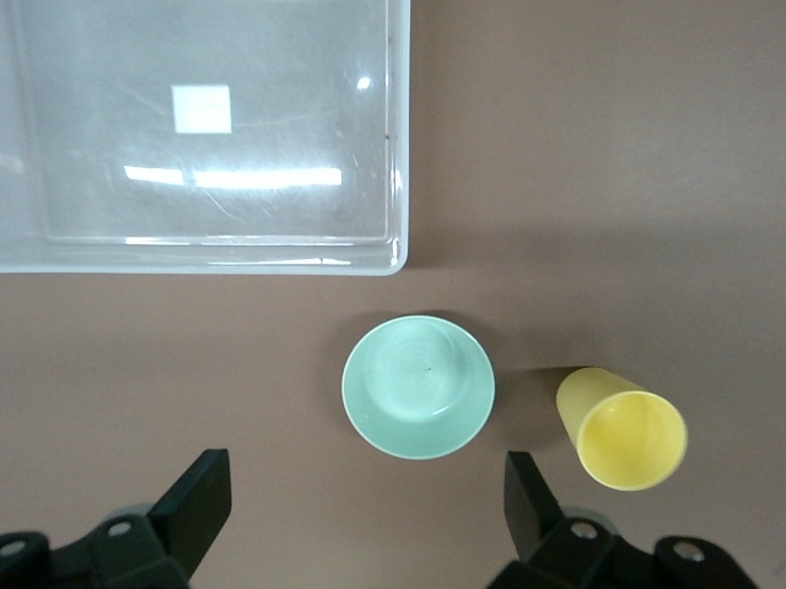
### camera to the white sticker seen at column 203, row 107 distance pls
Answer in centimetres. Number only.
38

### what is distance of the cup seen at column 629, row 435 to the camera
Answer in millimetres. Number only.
382

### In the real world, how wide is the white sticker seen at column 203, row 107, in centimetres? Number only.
5

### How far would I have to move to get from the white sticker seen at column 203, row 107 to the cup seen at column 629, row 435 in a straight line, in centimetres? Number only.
43

